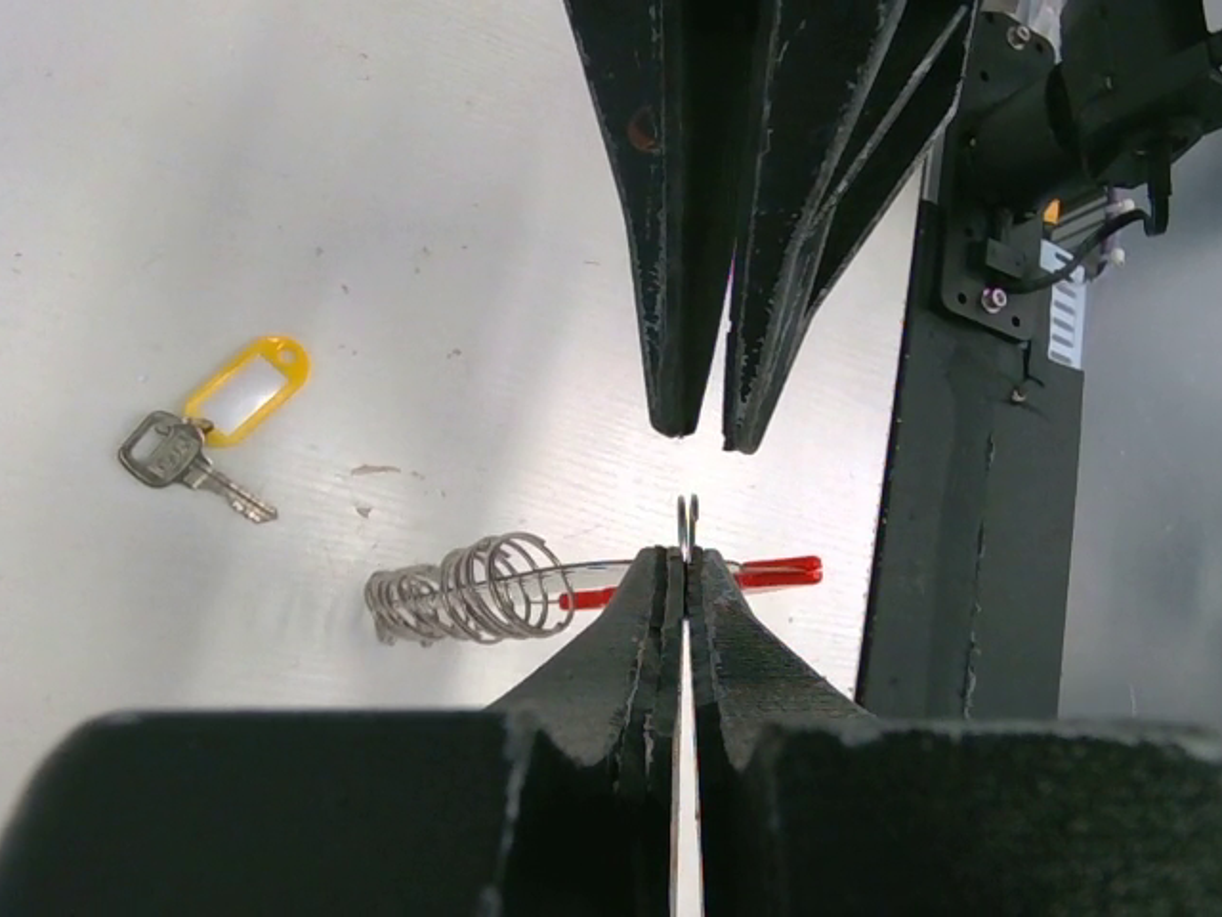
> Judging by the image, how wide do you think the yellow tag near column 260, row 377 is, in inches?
0.9 in.
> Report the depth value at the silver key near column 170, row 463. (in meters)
0.286 m.
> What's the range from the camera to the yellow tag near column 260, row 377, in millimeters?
302 mm.
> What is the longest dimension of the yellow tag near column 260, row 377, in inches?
1.6 in.
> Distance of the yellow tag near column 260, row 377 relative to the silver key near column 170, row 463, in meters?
0.042 m.
